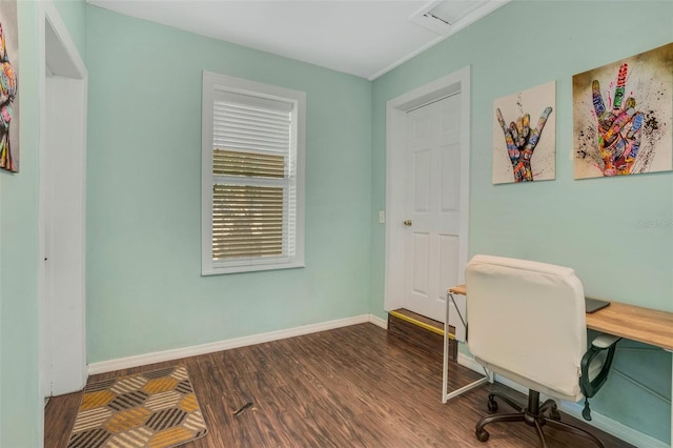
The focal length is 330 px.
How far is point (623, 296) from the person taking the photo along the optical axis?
174cm

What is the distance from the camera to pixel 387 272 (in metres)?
3.37

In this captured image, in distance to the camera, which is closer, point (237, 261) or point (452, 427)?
point (452, 427)

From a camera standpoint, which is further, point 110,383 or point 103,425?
point 110,383

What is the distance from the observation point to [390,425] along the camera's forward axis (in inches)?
71.8

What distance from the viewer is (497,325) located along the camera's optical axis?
1608 millimetres

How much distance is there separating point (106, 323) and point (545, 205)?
3.15 meters

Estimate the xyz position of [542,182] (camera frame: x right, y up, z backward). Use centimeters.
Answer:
(131, 26, -207)

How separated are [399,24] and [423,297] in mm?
2385

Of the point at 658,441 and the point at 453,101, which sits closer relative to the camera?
the point at 658,441

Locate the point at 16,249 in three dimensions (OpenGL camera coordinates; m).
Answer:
(-1.19, -0.10, -1.21)

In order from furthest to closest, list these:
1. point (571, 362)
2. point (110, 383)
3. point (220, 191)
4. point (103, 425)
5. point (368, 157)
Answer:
point (368, 157), point (220, 191), point (110, 383), point (103, 425), point (571, 362)

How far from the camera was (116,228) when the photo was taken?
7.89ft

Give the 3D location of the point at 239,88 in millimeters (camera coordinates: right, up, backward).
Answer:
(-847, 1177, -2836)

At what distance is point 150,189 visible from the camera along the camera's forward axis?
8.25ft

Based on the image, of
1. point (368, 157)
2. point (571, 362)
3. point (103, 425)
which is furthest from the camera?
point (368, 157)

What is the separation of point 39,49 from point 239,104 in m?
1.57

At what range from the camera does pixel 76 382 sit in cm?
212

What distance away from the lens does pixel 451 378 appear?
2.36m

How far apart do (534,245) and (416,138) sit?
157cm

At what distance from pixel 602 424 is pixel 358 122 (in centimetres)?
304

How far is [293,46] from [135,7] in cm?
120

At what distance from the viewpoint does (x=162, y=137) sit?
8.34 feet
